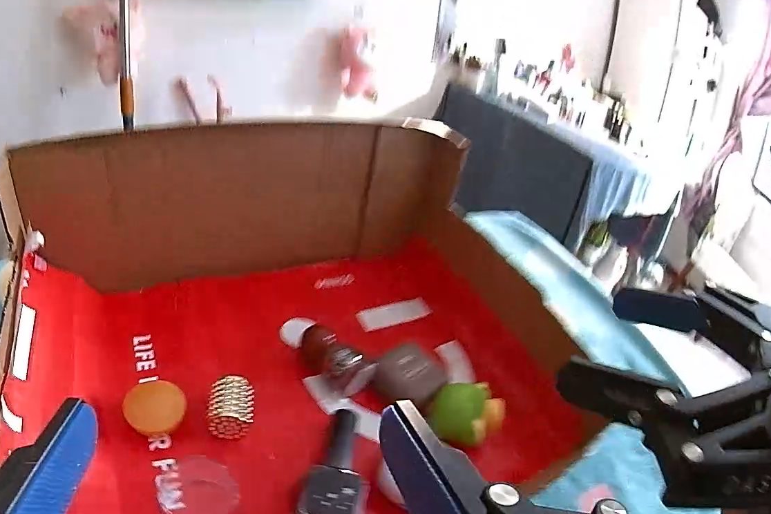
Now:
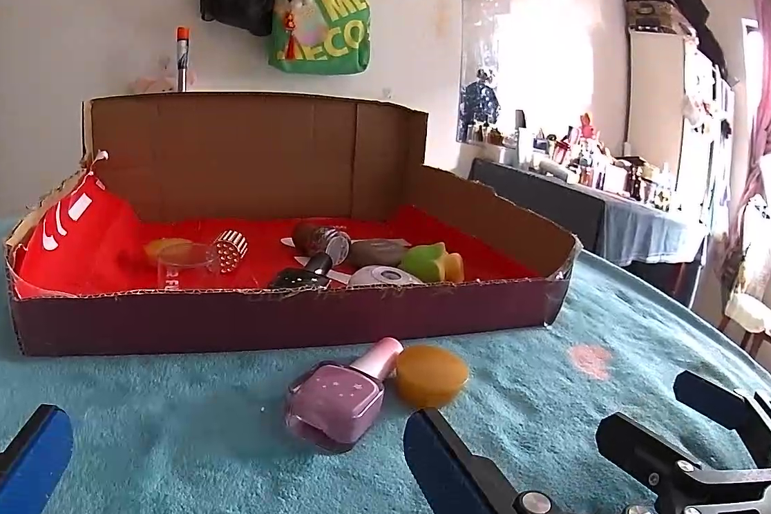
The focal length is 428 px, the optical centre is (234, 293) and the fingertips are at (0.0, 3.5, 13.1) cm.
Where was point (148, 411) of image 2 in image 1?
out of view
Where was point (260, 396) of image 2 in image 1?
out of view
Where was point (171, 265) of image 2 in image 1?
[160, 431]
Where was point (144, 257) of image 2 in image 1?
[120, 403]
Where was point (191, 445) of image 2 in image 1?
out of view
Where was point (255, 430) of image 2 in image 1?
out of view
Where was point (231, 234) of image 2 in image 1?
[233, 385]
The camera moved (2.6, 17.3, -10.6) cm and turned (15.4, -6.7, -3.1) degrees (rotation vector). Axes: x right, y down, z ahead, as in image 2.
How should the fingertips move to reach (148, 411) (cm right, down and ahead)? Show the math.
Match in image 1: out of view, so can't triangulate
Estimated depth ~ 19.1 cm
Right of the camera ~ -4.0 cm
Down from the camera ~ 5.5 cm
Offset = (right, down, depth) - fingertips = (-4.0, 5.5, 19.1) - (0.0, 3.5, 13.1) = (-4.0, 2.0, 6.0) cm
Is that point where the fingertips would close? no
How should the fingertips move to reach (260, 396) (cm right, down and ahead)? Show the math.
Match in image 1: out of view, so can't triangulate
Estimated depth ~ 20.4 cm
Right of the camera = (x - centre x) * depth / focal length = (260 - 234) * 20.4 / 428 = 1.2 cm
Down from the camera = (y - centre y) * depth / focal length = (396 - 293) * 20.4 / 428 = 4.9 cm
Offset = (right, down, depth) - fingertips = (1.2, 4.9, 20.4) - (0.0, 3.5, 13.1) = (1.2, 1.4, 7.3) cm
Is that point where the fingertips would close? no
